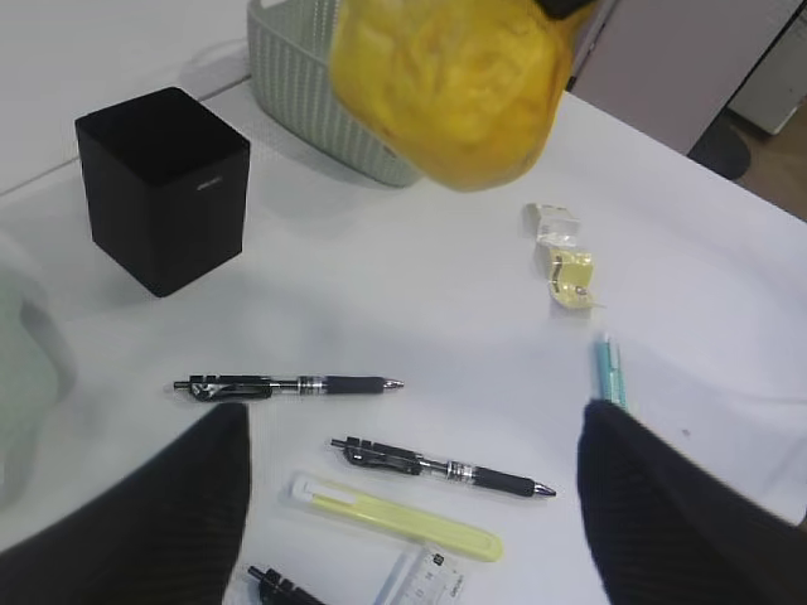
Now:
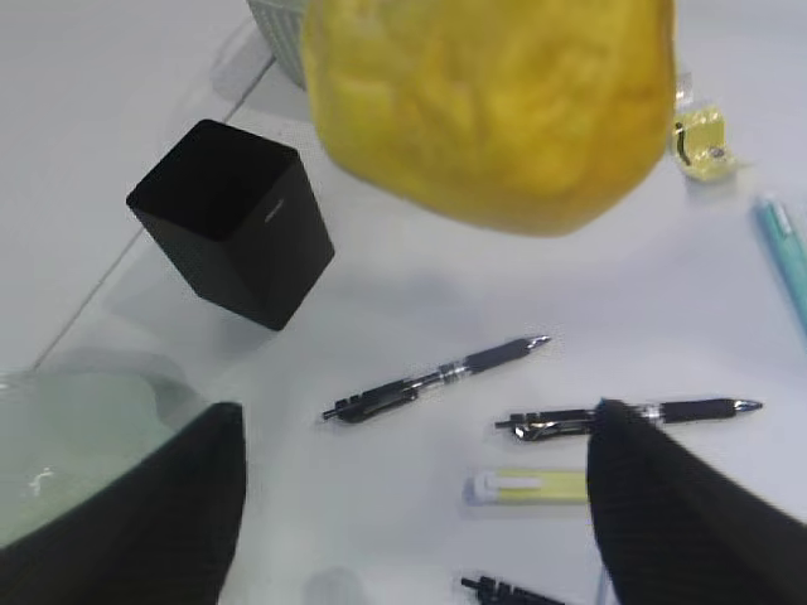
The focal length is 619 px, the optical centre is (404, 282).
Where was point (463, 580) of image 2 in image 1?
[251, 568]
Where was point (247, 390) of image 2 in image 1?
[107, 338]
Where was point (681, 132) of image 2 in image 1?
[558, 265]
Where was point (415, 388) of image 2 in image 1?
[271, 387]
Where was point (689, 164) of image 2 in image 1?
[557, 291]
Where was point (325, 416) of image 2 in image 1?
[176, 386]
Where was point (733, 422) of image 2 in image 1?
[530, 501]
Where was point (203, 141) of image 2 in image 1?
[169, 103]
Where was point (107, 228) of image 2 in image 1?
[28, 153]
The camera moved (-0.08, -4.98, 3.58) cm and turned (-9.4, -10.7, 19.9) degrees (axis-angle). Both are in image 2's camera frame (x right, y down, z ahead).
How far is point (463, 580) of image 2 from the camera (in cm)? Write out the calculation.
In image 1: (251, 568)
Lens distortion: small
Without the rotation = (251, 568) rotated by (9.4, 10.7, -19.9) degrees = (454, 464)
Disparity in y = 464 - 580 = -116 px
Pixels from centre = 464 - 282 = 182 px
Depth = (focal length × move down - pixels from centre × move ahead) / disparity = (619 × (-4.98) - 182 × 3.58) / (-116) = (-3082.62 - 651.56) / (-116) = -3734.18 / (-116) = 32.2 cm
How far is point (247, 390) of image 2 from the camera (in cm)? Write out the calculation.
In image 1: (107, 338)
Lens distortion: small
Without the rotation = (107, 338) rotated by (9.4, 10.7, -19.9) degrees = (256, 309)
Disparity in y = 309 - 390 = -81 px
Pixels from centre = 309 - 282 = 27 px
Depth = (focal length × move down - pixels from centre × move ahead) / disparity = (619 × (-4.98) - 27 × 3.58) / (-81) = (-3082.62 - 96.66) / (-81) = -3179.28 / (-81) = 39.3 cm
